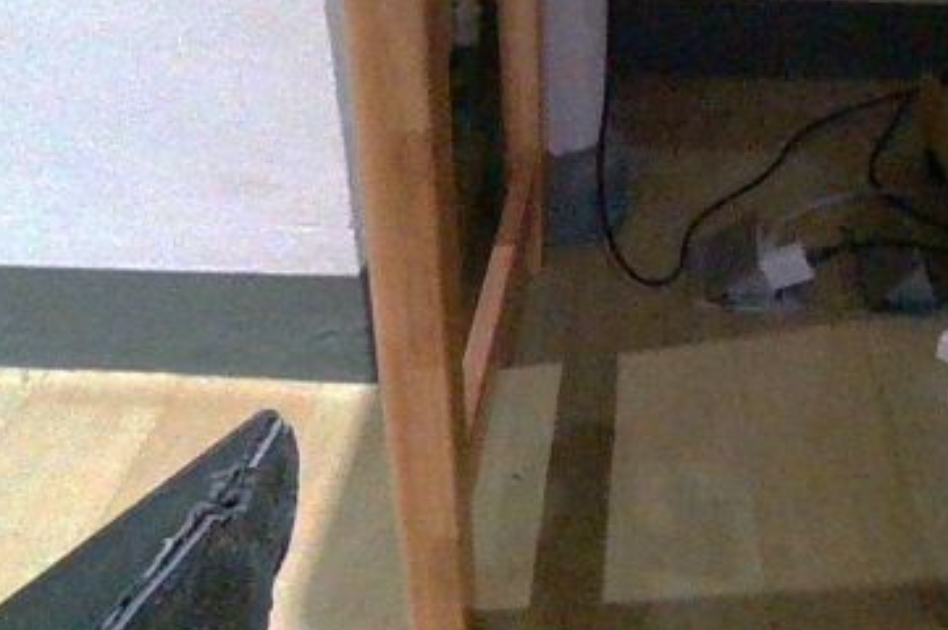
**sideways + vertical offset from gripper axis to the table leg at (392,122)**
To center the table leg at (392,122) on the tool axis, the gripper moves 107 millimetres to the left and 117 millimetres down.

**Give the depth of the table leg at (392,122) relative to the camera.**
The depth at the table leg at (392,122) is 464 millimetres.

